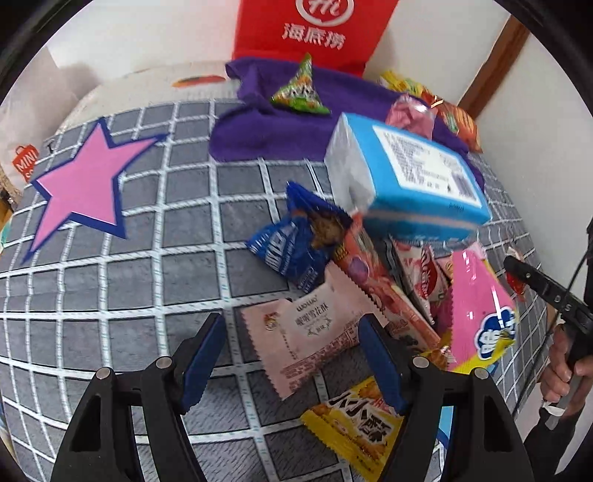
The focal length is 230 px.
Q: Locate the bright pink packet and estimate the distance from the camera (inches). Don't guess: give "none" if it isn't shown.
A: (478, 312), 3.8 inches
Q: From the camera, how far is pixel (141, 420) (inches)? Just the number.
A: 3.3
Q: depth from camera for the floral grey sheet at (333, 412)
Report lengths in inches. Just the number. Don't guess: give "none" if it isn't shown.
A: none
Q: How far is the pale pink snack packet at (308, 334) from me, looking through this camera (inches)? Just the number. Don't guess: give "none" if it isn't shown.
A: 4.6
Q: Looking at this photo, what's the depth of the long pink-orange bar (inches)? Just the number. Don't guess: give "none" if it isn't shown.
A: 5.3
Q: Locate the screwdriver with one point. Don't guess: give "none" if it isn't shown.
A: none
